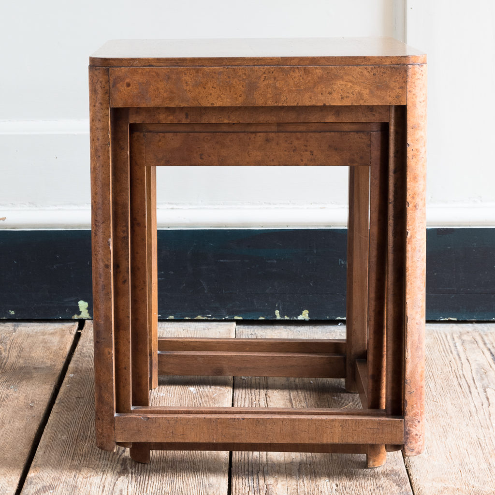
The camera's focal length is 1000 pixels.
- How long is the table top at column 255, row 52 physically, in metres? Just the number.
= 0.452
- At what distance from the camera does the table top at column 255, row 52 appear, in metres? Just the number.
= 1.358
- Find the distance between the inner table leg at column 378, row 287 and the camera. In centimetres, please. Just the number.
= 139.3
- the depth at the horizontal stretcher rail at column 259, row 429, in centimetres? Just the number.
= 138.9
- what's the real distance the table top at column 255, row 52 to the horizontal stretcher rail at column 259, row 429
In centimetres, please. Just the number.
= 51.7
